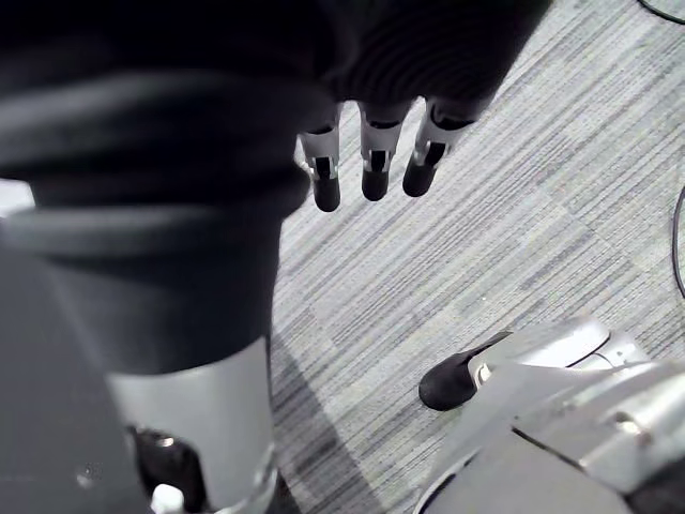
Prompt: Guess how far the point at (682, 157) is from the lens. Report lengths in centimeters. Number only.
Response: 52.6

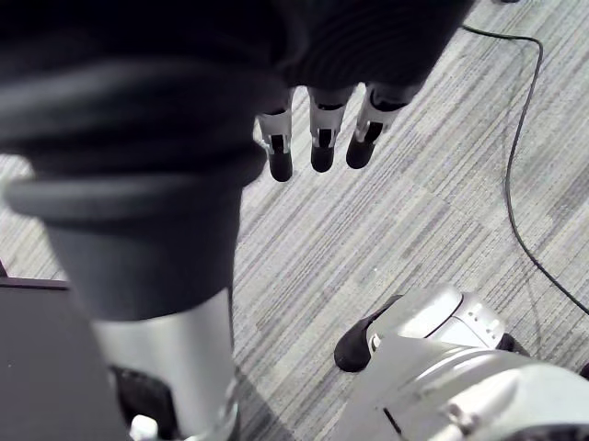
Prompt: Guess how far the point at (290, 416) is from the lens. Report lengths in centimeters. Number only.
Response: 59.5

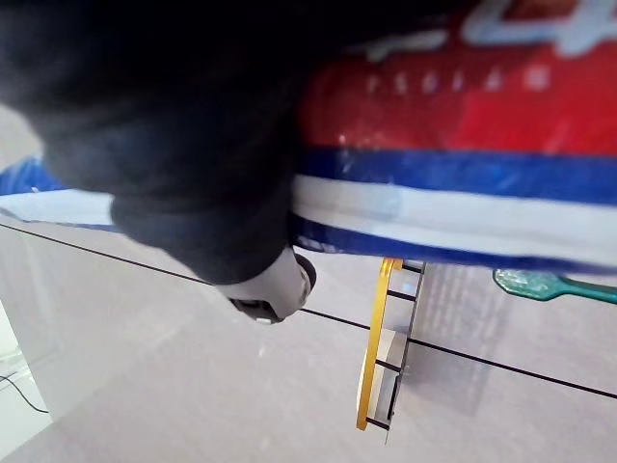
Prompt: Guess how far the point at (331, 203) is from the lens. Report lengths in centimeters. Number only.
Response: 7.2

